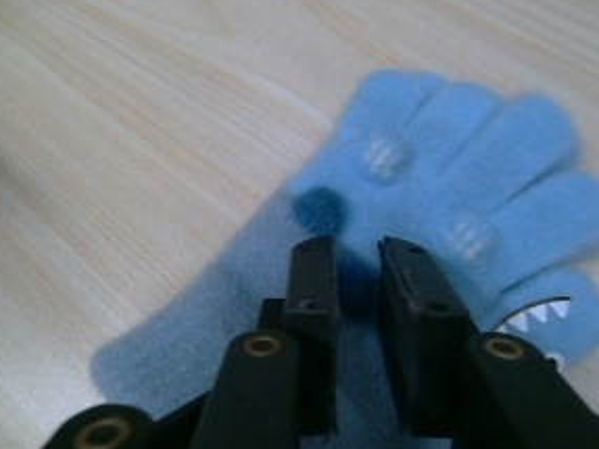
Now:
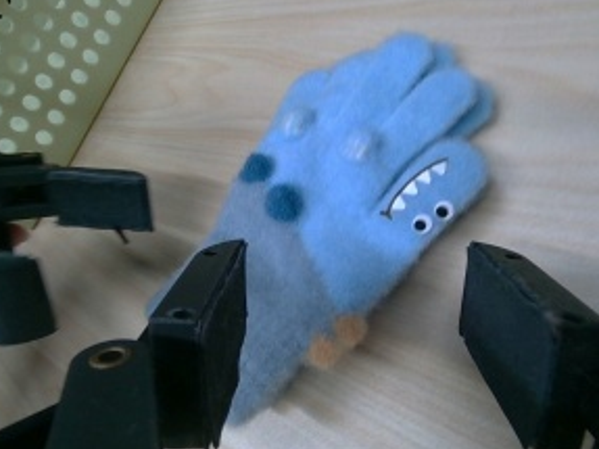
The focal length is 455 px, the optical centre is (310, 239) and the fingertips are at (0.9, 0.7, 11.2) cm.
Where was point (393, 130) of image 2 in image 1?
[510, 230]
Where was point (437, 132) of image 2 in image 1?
[562, 257]
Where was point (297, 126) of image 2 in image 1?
[390, 166]
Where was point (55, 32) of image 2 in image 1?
out of view
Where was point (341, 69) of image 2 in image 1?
[447, 98]
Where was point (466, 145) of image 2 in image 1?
[592, 287]
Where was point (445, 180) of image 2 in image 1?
[565, 327]
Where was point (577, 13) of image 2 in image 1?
out of view
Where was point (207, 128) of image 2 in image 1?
[198, 60]
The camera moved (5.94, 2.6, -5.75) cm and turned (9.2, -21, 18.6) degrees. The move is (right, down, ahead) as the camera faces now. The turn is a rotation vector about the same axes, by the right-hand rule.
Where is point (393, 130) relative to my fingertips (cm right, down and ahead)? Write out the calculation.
Same point in image 1: (510, 230)
Lens distortion: small
Corrected for the turn = (510, 230) rotated by (-9.2, 21, -18.6) degrees = (751, 197)
Disparity in x = 751 - 393 = 358 px
Pixels from centre = 751 - 310 = 441 px
Depth = (focal length × move right - pixels from centre × move ahead) / disparity = (455 × 5.94 - 441 × (-5.75)) / 358 = (2702.7 - (-2535.75)) / 358 = 5238.45 / 358 = 14.6 cm
Right of the camera = (x - centre x) × depth / focal length = (393 - 310) × 14.6 / 455 = 2.7 cm
Down from the camera = (y - centre y) × depth / focal length = (130 - 239) × 14.6 / 455 = -3.5 cm
Offset = (right, down, depth) - fingertips = (2.7, -3.5, 14.6) - (0.9, 0.7, 11.2) = (1.8, -4.2, 3.4) cm
Between the fingers? no
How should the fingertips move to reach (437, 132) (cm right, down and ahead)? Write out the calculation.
Same point in image 1: (562, 257)
Lens distortion: small
Corrected for the turn = (562, 257) rotated by (-9.2, 21, -18.6) degrees = (854, 205)
Disparity in x = 854 - 437 = 417 px
Pixels from centre = 854 - 310 = 544 px
Depth = (focal length × move right - pixels from centre × move ahead) / disparity = (455 × 5.94 - 544 × (-5.75)) / 417 = (2702.7 - (-3128)) / 417 = 5830.7 / 417 = 14.0 cm
Right of the camera = (x - centre x) × depth / focal length = (437 - 310) × 14.0 / 455 = 3.9 cm
Down from the camera = (y - centre y) × depth / focal length = (132 - 239) × 14.0 / 455 = -3.3 cm
Offset = (right, down, depth) - fingertips = (3.9, -3.3, 14.0) - (0.9, 0.7, 11.2) = (3.0, -4.0, 2.8) cm
Between the fingers? no
